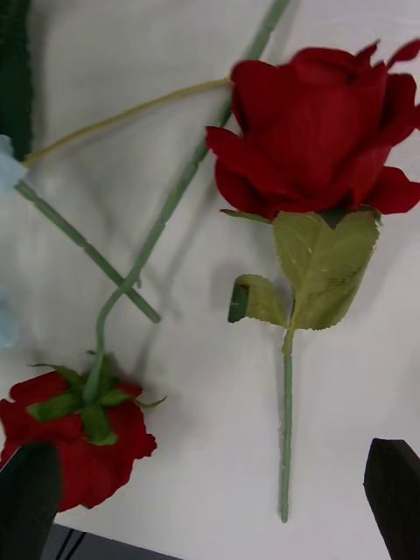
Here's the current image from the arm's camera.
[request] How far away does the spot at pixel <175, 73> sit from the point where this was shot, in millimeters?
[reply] about 170 millimeters
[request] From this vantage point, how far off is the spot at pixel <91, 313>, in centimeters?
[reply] about 22.8 centimeters
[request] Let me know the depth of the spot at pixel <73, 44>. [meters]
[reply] about 0.172 meters
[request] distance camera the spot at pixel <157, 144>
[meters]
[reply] about 0.184 meters
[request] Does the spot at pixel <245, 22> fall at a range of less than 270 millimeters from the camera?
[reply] yes
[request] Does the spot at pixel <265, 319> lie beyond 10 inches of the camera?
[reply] no
